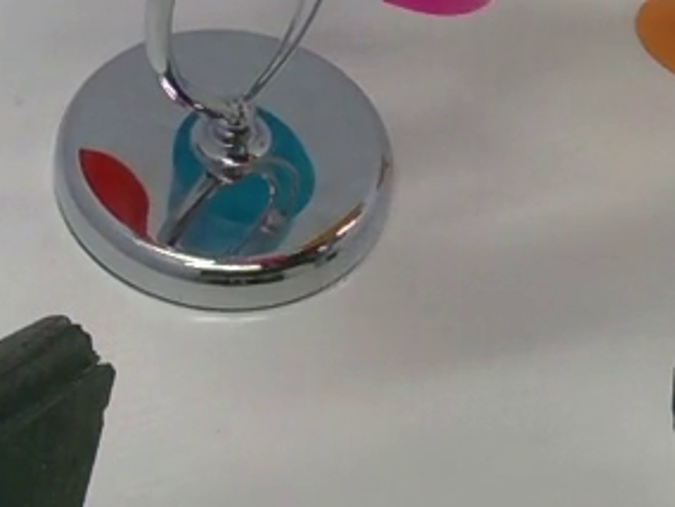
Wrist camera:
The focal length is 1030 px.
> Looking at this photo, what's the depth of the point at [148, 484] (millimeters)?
380 mm from the camera.
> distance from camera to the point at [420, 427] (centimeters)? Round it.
Somewhere near 41 cm.
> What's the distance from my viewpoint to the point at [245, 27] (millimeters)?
520 mm from the camera.
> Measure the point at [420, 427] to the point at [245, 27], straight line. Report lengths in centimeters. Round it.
Approximately 23 cm.
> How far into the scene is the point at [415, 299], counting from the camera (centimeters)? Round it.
Around 44 cm.
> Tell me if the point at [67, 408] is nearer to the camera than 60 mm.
No.
